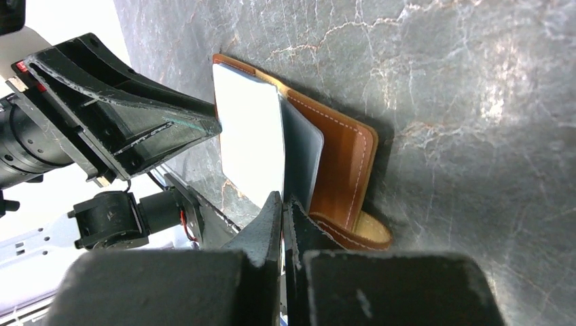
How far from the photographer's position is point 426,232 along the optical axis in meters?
0.11

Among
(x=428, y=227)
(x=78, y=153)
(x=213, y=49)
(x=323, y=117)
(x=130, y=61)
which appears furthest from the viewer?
(x=130, y=61)

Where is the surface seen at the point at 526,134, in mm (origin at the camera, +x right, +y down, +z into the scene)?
(64, -8, 78)

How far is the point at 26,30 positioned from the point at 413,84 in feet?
0.87

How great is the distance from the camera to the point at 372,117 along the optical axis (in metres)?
0.12

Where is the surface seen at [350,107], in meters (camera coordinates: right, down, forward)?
(0.028, -0.025, 0.129)

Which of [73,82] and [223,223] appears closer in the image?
[73,82]

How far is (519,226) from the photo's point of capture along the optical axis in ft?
0.28

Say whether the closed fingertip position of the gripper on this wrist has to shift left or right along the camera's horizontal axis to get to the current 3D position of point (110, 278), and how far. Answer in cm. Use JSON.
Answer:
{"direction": "left", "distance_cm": 1.8}

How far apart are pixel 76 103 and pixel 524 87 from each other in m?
0.24

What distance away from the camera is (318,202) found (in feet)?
0.50

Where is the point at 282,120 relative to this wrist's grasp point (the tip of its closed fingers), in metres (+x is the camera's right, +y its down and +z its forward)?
(0.000, -0.041, 0.012)

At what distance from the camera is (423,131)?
10.3cm

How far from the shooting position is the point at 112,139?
0.21 m

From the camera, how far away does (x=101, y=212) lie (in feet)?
1.38

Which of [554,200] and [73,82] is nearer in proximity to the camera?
[554,200]

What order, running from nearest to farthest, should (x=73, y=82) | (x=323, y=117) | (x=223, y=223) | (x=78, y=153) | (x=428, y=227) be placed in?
(x=428, y=227) → (x=323, y=117) → (x=73, y=82) → (x=78, y=153) → (x=223, y=223)

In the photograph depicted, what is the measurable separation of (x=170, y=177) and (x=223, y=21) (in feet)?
1.30

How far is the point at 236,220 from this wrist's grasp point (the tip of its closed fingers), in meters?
0.17

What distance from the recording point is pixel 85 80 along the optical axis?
0.631 feet

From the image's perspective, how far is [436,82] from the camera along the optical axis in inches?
3.71

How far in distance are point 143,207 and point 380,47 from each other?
0.45m

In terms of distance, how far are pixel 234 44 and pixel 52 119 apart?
13.3 cm

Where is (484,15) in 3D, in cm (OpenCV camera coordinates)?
(5.4, -4.0, 7.9)

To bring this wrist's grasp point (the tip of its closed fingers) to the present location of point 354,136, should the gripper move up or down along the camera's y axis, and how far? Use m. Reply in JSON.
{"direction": "up", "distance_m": 0.028}

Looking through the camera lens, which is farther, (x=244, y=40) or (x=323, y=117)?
(x=244, y=40)

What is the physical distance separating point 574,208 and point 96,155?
0.851ft
